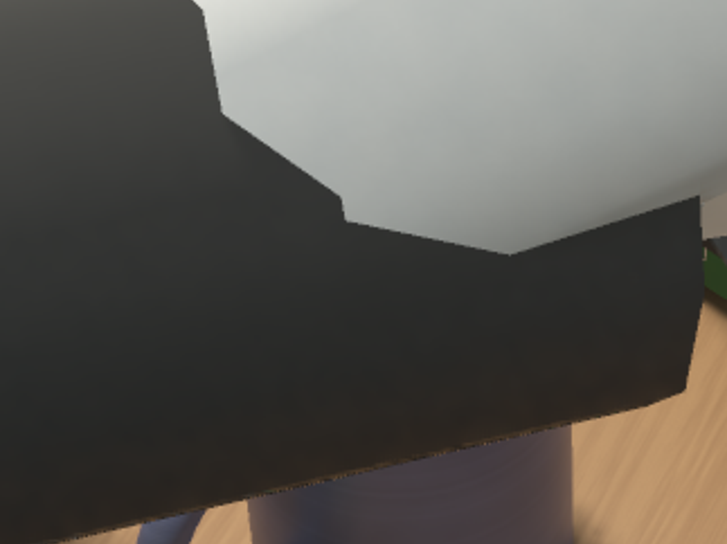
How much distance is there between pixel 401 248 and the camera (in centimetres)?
23.7

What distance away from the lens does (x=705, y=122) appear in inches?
8.92

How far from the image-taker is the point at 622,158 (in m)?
0.230

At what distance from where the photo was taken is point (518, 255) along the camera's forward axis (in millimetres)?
240
